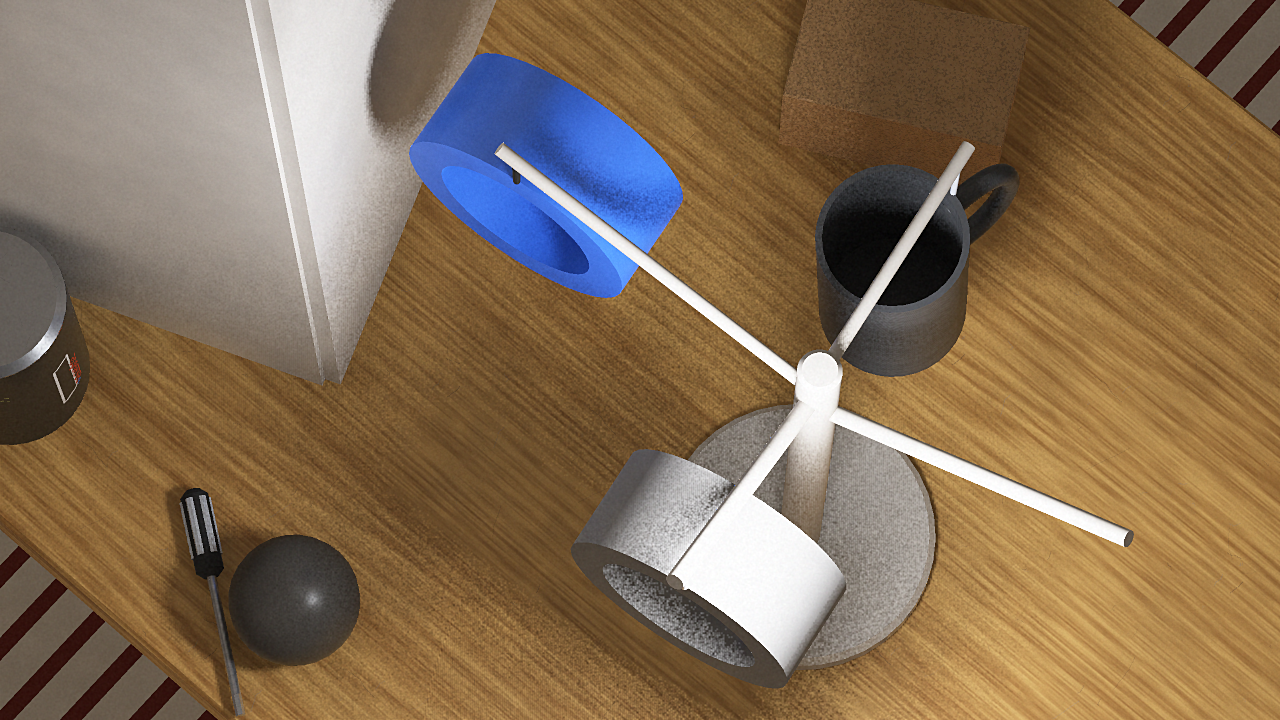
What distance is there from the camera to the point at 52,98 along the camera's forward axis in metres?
2.039

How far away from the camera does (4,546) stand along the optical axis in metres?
2.955

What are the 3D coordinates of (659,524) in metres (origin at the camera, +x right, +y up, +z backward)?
(0.008, -0.068, -2.025)

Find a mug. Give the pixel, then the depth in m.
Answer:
(937, 254), 2.205 m

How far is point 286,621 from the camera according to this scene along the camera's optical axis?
2212mm

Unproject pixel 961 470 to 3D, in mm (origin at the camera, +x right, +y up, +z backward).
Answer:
(134, -46, -2031)

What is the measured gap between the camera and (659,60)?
235.4cm

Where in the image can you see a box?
(901,84)

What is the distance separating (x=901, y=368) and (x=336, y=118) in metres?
0.293

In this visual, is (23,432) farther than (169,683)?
No

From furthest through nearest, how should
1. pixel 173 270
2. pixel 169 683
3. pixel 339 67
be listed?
pixel 169 683, pixel 173 270, pixel 339 67

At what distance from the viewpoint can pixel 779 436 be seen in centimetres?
203.4

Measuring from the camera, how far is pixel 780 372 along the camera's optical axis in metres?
2.055

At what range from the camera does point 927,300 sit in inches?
82.44

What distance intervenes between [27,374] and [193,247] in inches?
4.04

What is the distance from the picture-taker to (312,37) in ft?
6.396

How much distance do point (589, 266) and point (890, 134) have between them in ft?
0.834

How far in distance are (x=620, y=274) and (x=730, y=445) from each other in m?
0.225

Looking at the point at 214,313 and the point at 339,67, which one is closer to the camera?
the point at 339,67
